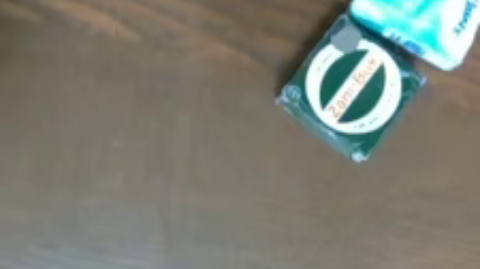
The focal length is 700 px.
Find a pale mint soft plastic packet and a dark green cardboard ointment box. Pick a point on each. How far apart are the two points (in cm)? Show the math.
Pale mint soft plastic packet: at (423, 1), depth: about 40.1 cm
Dark green cardboard ointment box: at (350, 90), depth: about 40.0 cm
Gap across the image: about 6.7 cm
Depth gap = 40.1 - 40.0 = 0.1 cm
Distance = sqrt(gap across the image^2 + depth gap^2) = sqrt(6.7^2 + 0.1^2) = 6.7 cm
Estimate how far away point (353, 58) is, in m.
0.402
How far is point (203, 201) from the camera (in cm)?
41.5
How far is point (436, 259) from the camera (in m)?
0.423
